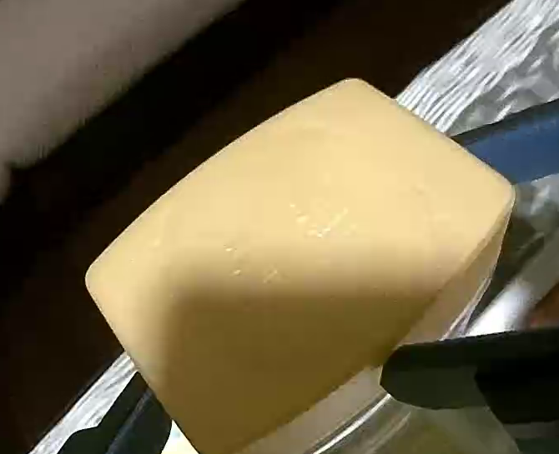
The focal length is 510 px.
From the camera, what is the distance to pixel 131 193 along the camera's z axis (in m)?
0.847

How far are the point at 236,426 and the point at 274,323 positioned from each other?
0.078 ft

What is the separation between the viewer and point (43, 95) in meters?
0.663

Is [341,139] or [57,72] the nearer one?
[341,139]

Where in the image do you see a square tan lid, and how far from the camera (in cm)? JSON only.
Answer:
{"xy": [299, 264], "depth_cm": 11.5}

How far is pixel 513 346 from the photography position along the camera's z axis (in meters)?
0.084

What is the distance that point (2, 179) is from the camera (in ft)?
2.257

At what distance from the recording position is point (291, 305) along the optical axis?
0.365ft

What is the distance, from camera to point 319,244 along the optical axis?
0.380 ft

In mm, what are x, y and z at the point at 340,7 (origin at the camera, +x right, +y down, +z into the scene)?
(111, -428, 937)

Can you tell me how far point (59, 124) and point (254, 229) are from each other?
67.1 centimetres

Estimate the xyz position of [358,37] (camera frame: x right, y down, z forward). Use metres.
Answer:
(0.140, -0.353, 0.907)

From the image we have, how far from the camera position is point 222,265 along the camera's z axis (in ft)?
0.384

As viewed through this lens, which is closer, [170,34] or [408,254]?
[408,254]

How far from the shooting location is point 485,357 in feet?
0.286

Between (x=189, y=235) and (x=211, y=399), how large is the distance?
0.127 feet

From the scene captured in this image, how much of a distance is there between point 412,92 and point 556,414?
0.375 m

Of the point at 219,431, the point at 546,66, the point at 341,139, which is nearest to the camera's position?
the point at 219,431
